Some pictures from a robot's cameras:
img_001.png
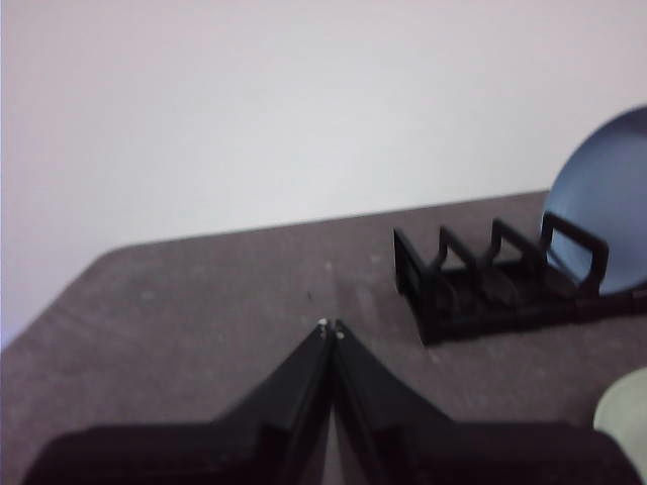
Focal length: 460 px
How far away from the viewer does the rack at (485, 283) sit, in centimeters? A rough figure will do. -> Approximately 48 centimeters.
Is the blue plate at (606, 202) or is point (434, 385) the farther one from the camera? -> The blue plate at (606, 202).
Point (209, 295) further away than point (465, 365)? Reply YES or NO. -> YES.
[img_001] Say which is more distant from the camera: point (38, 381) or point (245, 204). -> Point (245, 204).
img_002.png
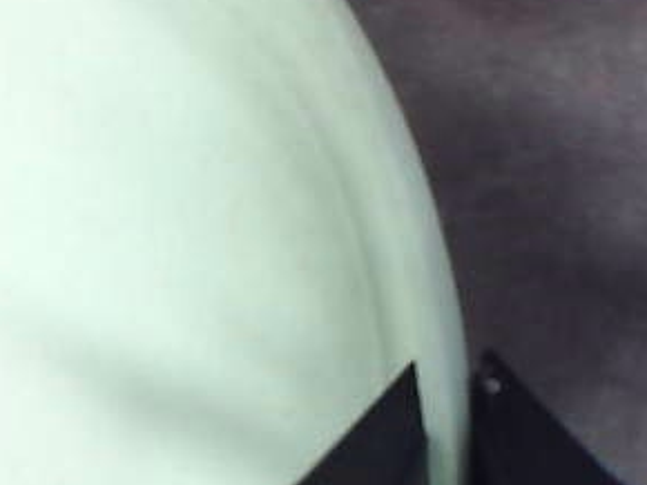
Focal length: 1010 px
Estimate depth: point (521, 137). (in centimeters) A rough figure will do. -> Approximately 22 centimeters.
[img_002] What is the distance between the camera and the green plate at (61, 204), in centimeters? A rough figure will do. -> Approximately 19 centimeters.
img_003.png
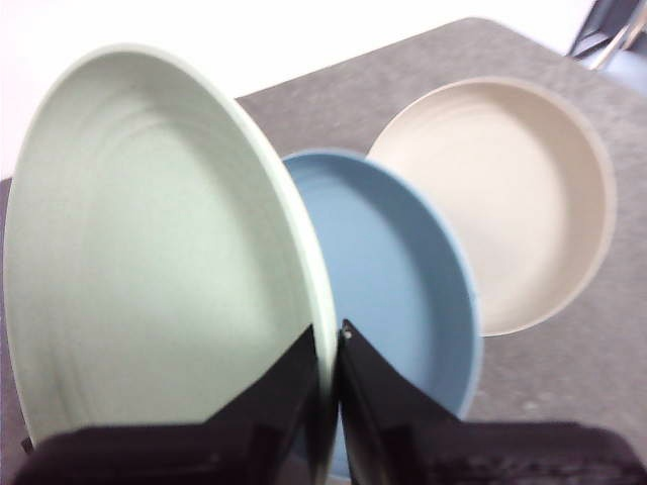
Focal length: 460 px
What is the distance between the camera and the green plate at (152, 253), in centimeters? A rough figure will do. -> Approximately 17 centimeters.
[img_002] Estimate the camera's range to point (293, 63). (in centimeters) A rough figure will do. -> Approximately 14 centimeters.
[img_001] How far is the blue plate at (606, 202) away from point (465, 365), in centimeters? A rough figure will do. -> Approximately 25 centimeters.
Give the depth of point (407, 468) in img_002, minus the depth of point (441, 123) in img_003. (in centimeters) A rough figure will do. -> -30 centimeters.
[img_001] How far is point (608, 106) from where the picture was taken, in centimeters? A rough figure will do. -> Approximately 79 centimeters.
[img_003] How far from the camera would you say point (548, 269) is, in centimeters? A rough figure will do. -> Approximately 35 centimeters.
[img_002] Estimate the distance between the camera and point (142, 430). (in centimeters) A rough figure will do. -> Approximately 19 centimeters.
